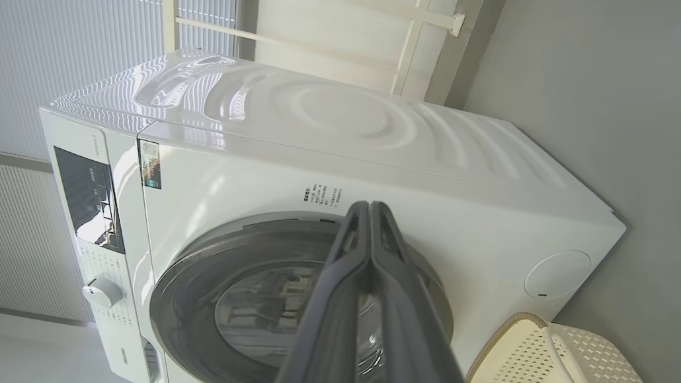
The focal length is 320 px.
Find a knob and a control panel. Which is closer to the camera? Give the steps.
Knob: pixel (100, 292), depth ≈ 46.7 cm
Control panel: pixel (92, 198), depth ≈ 40.1 cm
Depths: 40.1 < 46.7
Closer to the camera: control panel
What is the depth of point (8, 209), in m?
1.381
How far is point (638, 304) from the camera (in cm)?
44.1
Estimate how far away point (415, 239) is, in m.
0.431
